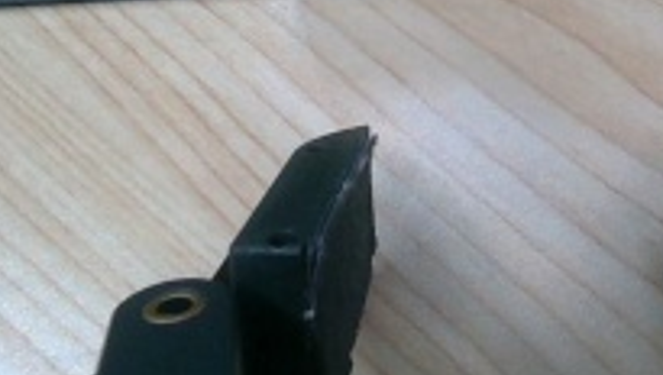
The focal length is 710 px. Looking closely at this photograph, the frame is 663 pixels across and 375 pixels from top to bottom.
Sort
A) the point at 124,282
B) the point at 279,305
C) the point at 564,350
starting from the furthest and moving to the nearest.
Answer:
the point at 124,282, the point at 564,350, the point at 279,305

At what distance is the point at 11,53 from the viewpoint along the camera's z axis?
0.492ft

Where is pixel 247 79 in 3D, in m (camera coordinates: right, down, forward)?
(-0.015, -0.020, 0.136)

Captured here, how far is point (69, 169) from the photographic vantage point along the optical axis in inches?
5.25

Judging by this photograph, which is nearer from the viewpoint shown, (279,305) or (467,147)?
(279,305)

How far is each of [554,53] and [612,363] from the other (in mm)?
58

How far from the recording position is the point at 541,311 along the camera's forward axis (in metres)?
0.103

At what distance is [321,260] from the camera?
0.071 meters

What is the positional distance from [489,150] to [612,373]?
42 millimetres

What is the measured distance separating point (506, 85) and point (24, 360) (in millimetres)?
89

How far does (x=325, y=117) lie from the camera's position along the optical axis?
12.8cm

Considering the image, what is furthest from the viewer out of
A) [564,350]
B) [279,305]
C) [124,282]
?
[124,282]

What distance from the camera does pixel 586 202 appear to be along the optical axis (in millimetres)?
110

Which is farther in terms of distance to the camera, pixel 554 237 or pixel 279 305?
pixel 554 237

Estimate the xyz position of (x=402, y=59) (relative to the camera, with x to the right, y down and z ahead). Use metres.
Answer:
(0.014, -0.024, 0.131)

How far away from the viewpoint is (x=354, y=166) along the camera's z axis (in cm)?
8.6

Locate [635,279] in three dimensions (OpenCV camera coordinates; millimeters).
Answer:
(46, 14, 102)

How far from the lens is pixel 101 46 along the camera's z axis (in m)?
0.146

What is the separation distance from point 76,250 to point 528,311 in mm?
74

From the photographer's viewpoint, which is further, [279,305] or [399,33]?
[399,33]

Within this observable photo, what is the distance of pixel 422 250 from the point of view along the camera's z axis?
11.2 cm

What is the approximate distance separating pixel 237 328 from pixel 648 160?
78 millimetres

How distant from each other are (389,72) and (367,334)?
4.9cm
